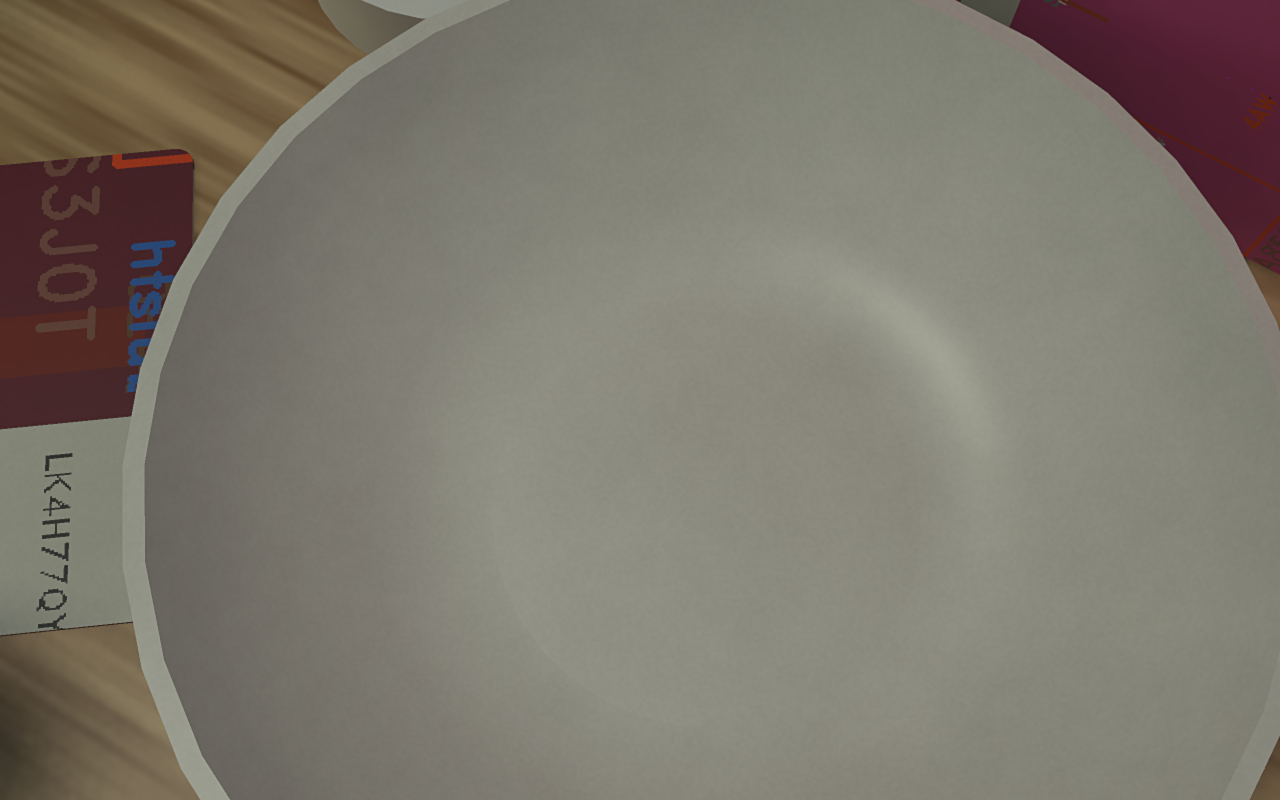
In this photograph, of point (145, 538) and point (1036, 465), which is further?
point (1036, 465)

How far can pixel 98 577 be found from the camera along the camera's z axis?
8.74 inches

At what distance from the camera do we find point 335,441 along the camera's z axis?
8.48 inches

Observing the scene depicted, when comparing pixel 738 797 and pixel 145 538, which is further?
pixel 738 797

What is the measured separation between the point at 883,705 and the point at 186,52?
0.172 m

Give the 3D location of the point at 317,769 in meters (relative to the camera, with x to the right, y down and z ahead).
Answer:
(-0.044, 0.051, 0.188)

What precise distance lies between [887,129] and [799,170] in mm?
16

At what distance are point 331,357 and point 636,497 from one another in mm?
53

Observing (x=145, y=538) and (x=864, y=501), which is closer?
(x=145, y=538)

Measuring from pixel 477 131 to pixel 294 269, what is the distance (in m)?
0.038

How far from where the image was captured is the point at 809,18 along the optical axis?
219 millimetres

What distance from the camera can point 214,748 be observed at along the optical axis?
0.178 m

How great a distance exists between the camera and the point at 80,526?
0.225 metres

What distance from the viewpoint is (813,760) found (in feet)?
0.682

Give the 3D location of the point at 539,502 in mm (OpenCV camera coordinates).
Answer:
(-16, 17, 222)

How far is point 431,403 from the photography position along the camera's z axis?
225 mm

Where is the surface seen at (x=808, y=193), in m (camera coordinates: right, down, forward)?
(0.029, -0.035, 0.232)

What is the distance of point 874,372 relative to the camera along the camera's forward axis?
229 millimetres

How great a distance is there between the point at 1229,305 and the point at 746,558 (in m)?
0.081

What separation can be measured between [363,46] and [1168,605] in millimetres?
169

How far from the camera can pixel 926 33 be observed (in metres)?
0.215
